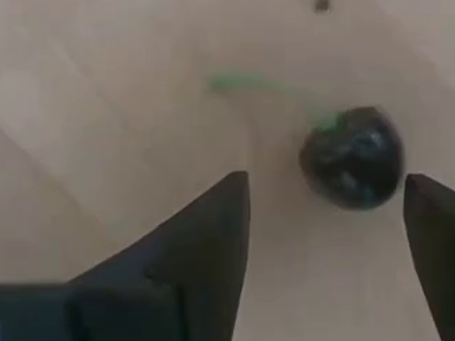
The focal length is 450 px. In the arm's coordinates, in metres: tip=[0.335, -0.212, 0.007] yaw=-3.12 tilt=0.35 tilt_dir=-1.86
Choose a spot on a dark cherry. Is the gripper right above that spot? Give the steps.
Dark cherry: pixel (352, 157)
Where the gripper would land: (319, 200)
Error right in the image ≈ 0.007 m
Error up in the image ≈ 0.013 m
Image right, in the arm's axes = (cos(yaw), sin(yaw)) = (cos(-3.12), sin(-3.12)) = (-1.000, -0.022)
Image up, in the arm's axes = (-sin(yaw), cos(yaw)) = (0.022, -1.000)
Move = error right × image right + error up × image up = 0.007 × (-1.000, -0.022) + 0.013 × (0.022, -1.000) = (-0.007, -0.013) m
Target = tip + move = (0.335, -0.212) + (-0.007, -0.013) = (0.328, -0.225) m
Length of the move = √((-0.007)² + (-0.013)²) = 0.015 m
Lined up (within 0.02 m)? 0.015 < 0.02, so yes
